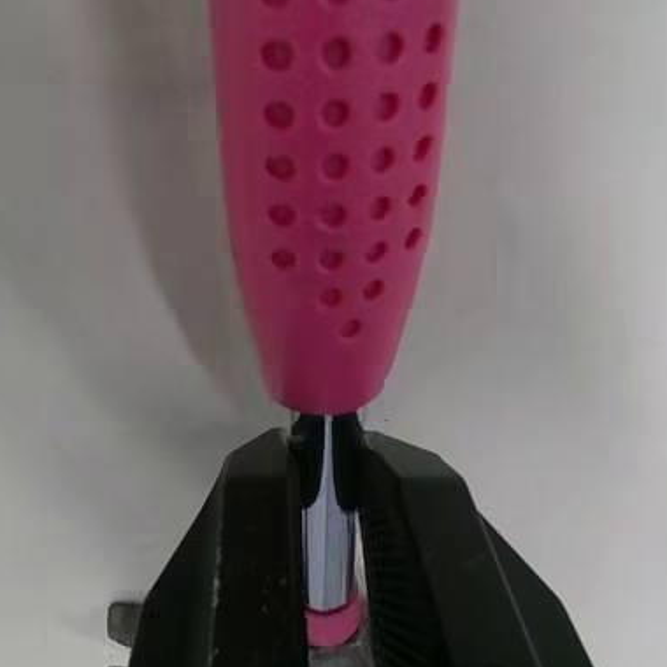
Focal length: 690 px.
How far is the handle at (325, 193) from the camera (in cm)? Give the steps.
True size ~ 2.1 cm
Edges: (225, 193), (436, 193)
Apparent size = 436 - 225 = 211 px
Depth = focal length * true size / apparent size = 690 * 2.1 / 211 = 6.9 cm
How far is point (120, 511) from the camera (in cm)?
10.9
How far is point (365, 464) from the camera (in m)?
0.087
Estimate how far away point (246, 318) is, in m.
0.092
